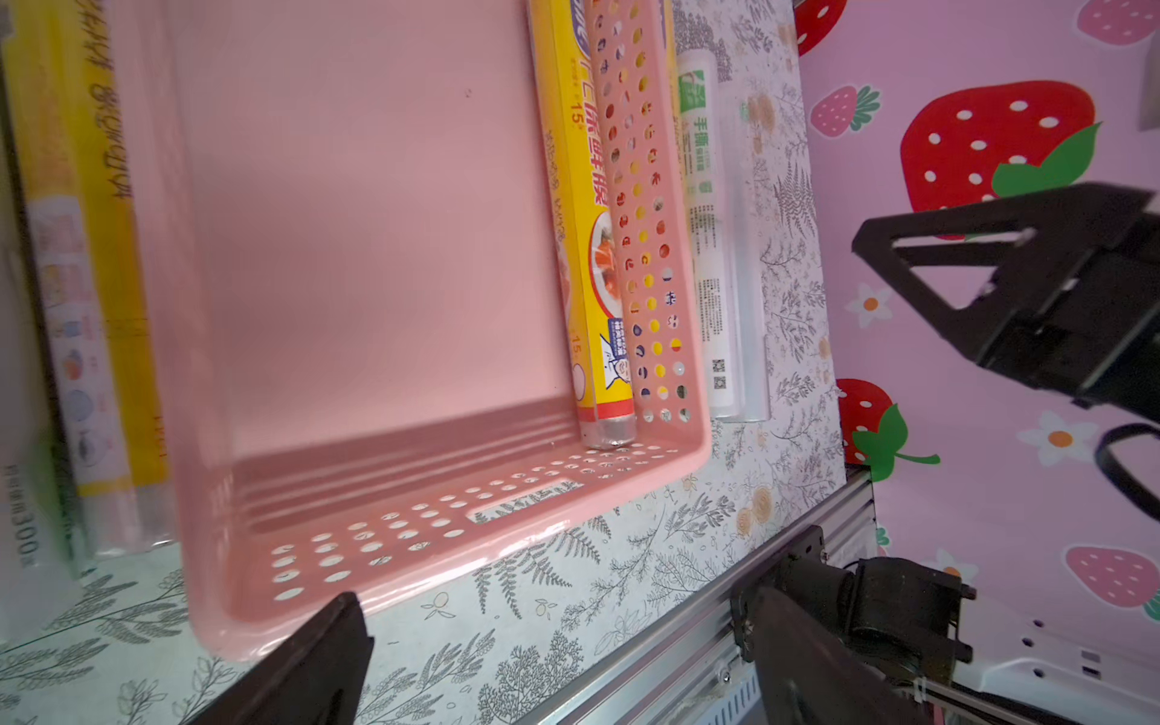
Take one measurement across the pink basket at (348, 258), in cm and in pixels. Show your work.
Actual span ~ 25.4 cm
Edges: (154, 332), (690, 264)
Span in the image = sqrt((690 - 154)**2 + (332 - 264)**2) = 540 px
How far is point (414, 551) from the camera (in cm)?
16.2
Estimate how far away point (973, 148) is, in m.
0.499
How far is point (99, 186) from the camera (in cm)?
13.9
